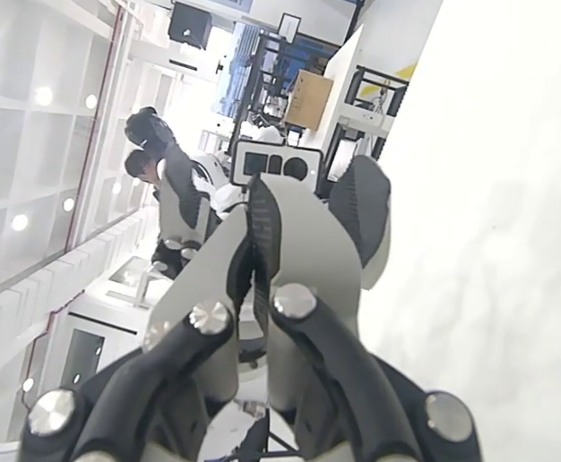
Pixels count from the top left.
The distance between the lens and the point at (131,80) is 548.0 cm.
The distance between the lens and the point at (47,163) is 486.8 cm.
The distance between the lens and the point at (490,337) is 26.6 cm.
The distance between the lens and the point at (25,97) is 423.7 cm.
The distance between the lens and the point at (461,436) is 7.0 cm.
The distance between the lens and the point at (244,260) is 11.1 cm.
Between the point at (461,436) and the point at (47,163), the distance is 569.5 cm.
